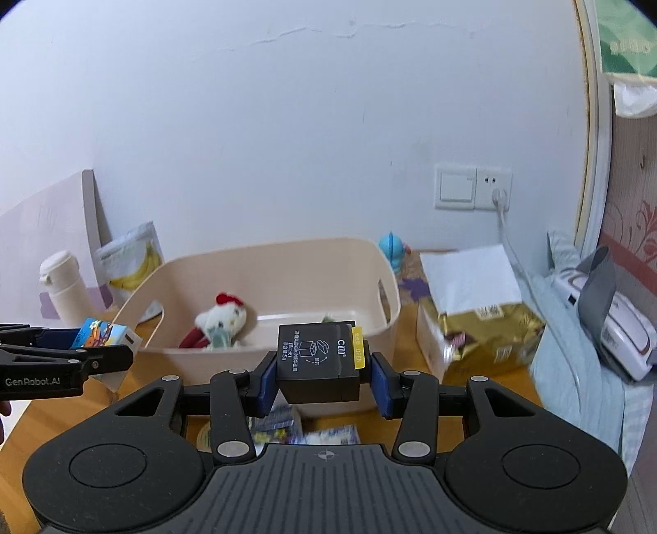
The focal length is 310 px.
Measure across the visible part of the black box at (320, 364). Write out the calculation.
True size ≈ 3.5 cm
Edge pixels: (318, 323), (322, 402)
Size in the image = sqrt((322 - 318)^2 + (402 - 323)^2) = 79 px
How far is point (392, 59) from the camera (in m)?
0.43
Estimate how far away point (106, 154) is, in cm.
53.1
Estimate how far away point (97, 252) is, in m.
0.39
